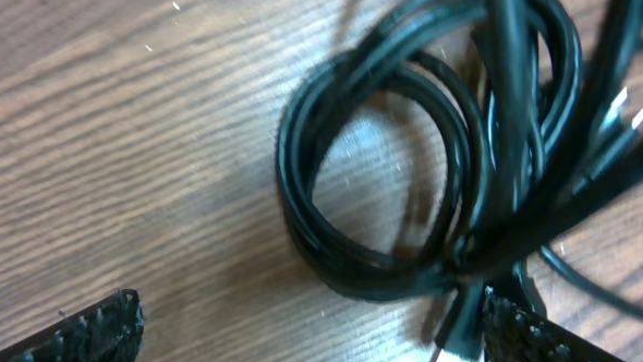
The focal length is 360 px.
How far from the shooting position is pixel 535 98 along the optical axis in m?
0.122

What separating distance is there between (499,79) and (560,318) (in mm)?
95

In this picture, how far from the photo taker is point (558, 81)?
0.400 feet

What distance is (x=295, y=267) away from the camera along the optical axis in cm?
13.5

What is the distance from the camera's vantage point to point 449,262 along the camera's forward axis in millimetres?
117

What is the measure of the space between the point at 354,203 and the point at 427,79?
5.4cm

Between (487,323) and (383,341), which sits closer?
(487,323)

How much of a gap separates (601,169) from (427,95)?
6.6 centimetres

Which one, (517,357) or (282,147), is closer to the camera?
(517,357)

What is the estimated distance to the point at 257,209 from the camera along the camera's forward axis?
135 millimetres

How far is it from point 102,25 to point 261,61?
0.063 meters

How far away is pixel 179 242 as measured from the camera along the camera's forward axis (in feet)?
0.443

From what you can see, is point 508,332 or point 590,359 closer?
point 590,359

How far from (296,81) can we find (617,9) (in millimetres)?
126

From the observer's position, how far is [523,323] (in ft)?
0.259

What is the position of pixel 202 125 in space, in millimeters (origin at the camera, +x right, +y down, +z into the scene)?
(-46, -21, 136)

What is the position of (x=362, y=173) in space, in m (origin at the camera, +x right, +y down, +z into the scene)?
(0.016, -0.003, 0.136)

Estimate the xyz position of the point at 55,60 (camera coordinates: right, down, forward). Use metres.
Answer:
(-0.104, -0.047, 0.137)

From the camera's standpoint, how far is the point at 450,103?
12.6 centimetres

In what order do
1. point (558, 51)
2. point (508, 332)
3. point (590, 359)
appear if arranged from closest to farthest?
point (590, 359) → point (508, 332) → point (558, 51)

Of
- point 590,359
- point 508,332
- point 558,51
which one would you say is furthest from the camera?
point 558,51

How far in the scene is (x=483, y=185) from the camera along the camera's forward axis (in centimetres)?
11.8

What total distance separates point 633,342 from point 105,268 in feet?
0.672
